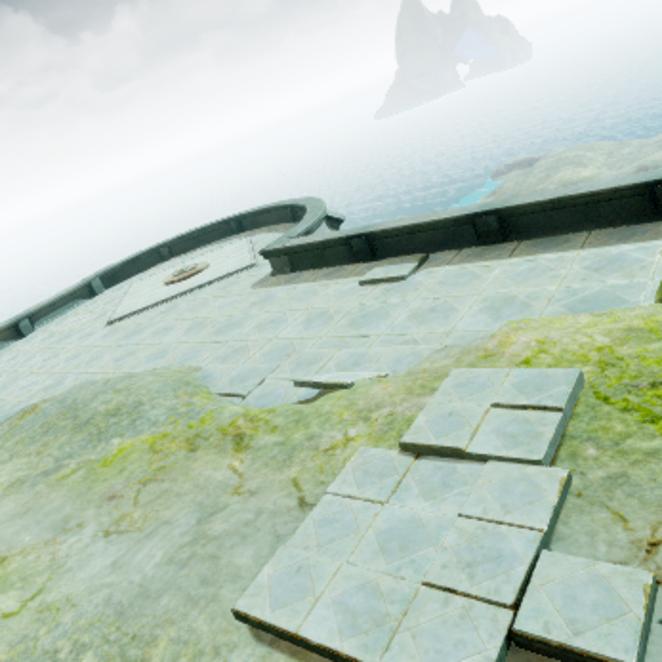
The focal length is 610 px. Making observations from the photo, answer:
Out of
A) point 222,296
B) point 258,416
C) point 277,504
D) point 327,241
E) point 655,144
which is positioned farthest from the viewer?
point 655,144

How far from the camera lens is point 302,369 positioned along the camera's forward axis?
11.8 meters

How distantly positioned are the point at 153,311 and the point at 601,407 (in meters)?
16.1

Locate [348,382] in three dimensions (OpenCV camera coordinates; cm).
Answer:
(20, 70, 956)

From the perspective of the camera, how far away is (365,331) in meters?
12.7

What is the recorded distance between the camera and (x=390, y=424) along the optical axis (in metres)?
8.19

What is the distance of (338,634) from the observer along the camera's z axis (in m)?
5.47

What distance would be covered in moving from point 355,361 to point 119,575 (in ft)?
17.8

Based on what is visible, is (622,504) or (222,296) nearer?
(622,504)

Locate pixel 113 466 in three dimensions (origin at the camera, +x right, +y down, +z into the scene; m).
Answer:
(-3.49, 2.07, 9.87)

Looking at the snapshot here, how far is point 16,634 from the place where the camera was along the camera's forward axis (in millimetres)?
6871

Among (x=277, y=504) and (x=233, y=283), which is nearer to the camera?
(x=277, y=504)

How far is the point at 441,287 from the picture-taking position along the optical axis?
13427mm

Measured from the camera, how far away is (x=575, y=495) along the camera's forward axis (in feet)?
20.2

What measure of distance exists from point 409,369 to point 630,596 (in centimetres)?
475

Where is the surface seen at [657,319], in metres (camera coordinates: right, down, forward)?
(4.08, -0.24, 8.31)

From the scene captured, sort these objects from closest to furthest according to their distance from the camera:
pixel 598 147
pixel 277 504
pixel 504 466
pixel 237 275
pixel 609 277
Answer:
1. pixel 504 466
2. pixel 277 504
3. pixel 609 277
4. pixel 237 275
5. pixel 598 147

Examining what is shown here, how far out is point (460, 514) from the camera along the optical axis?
619cm

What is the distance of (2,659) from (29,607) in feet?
2.27

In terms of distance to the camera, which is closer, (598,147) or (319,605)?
(319,605)

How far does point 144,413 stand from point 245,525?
4.80m

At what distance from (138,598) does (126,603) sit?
13 centimetres

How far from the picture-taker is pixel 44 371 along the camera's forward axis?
1856cm
